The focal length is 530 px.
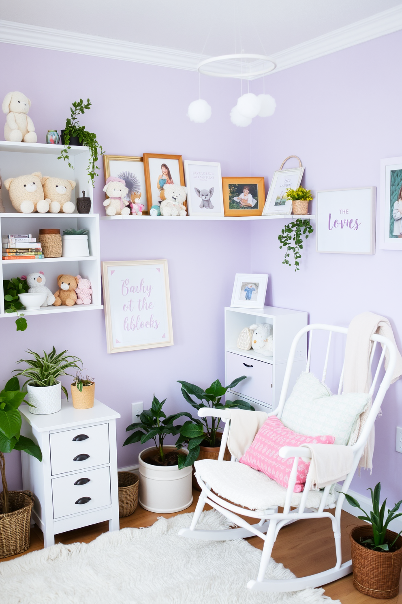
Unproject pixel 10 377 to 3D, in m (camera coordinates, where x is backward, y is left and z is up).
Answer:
(-2.64, 0.95, -0.38)

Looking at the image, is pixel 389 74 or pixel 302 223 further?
pixel 302 223

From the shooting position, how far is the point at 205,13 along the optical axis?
2354mm

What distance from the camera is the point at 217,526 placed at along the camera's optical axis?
2512 mm

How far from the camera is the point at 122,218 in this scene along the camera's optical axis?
2678mm

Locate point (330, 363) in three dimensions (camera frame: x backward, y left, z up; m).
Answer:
(-2.84, -0.70, -0.33)

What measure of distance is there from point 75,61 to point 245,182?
3.74 feet

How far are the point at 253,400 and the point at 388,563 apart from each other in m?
1.21

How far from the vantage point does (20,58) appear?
8.31 ft

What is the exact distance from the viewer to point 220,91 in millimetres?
3152

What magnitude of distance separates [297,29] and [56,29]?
1.17 m

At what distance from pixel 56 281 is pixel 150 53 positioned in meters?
1.32

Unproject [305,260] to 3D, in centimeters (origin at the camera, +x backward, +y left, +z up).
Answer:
(-298, -59, 23)

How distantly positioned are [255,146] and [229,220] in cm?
50

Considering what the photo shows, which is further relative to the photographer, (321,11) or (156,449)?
(156,449)

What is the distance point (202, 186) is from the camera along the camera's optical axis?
10.1ft

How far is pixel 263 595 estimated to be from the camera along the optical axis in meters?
2.05

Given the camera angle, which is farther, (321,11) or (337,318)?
(337,318)

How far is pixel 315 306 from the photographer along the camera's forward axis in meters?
2.94

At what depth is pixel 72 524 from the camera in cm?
241

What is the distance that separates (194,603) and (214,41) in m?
2.59
